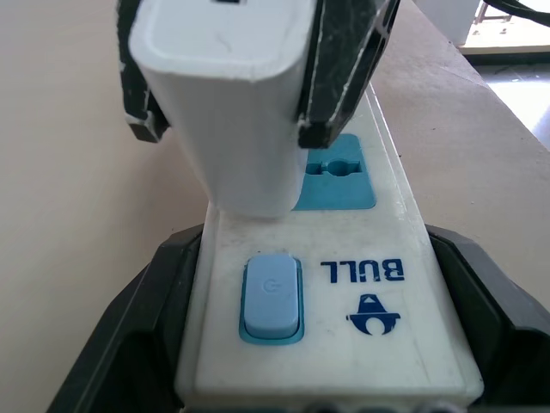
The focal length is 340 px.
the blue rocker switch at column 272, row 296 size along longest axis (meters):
0.02
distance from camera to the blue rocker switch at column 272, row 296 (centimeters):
7
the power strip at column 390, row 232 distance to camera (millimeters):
88
